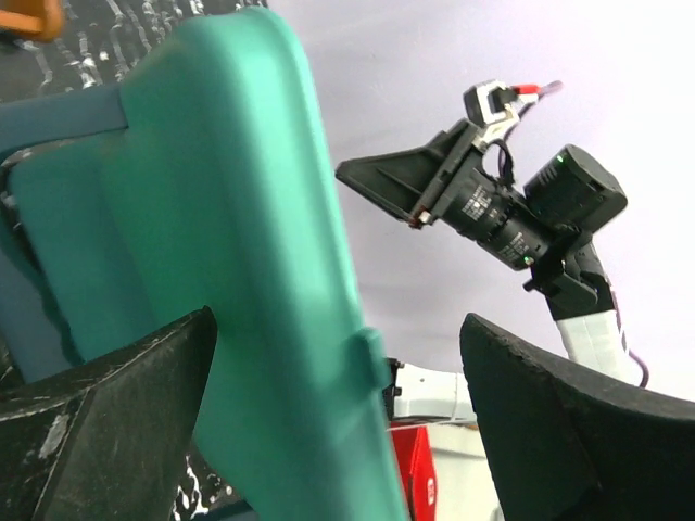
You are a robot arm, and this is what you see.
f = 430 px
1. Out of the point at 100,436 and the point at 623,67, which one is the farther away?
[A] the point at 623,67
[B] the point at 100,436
A
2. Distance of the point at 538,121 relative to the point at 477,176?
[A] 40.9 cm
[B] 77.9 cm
A
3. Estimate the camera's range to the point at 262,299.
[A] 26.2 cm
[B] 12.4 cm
B
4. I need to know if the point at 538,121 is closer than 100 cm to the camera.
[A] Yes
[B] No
A
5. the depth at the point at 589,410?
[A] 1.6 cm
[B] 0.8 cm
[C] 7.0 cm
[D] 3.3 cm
C
